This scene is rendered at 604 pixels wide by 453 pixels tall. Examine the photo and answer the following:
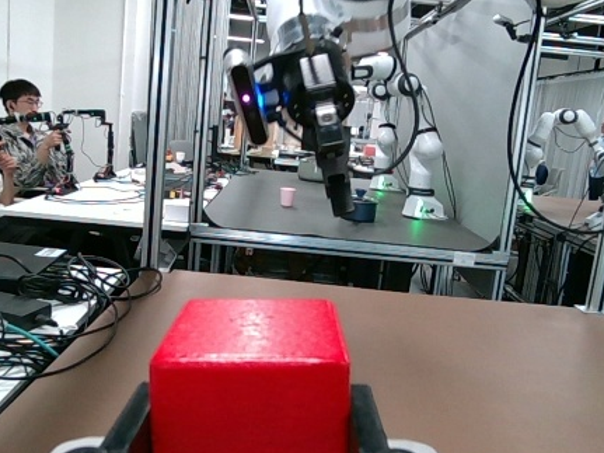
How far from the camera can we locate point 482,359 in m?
1.074

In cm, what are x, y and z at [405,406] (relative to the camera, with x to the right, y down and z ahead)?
(16.2, 28.1, 86.5)

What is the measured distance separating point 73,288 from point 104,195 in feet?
5.227

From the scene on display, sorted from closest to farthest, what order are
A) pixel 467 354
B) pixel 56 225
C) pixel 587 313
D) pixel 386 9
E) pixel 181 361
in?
pixel 181 361 → pixel 386 9 → pixel 467 354 → pixel 587 313 → pixel 56 225

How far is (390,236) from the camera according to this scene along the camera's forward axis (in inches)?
95.22

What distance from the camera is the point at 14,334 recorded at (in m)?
0.915

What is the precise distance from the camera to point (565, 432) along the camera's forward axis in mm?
836

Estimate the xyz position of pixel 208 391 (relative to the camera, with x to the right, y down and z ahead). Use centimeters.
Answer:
(-2.4, 4.1, 13.7)

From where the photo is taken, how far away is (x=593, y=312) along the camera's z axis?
1464mm

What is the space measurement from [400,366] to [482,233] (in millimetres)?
1765

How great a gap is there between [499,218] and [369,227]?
1.899ft

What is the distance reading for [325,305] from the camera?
0.175 m

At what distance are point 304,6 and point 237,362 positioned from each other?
1.967 ft

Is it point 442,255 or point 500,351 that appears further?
point 442,255

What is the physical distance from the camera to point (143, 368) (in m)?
0.894

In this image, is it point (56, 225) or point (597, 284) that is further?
point (56, 225)

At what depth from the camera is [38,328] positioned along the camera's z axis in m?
1.003
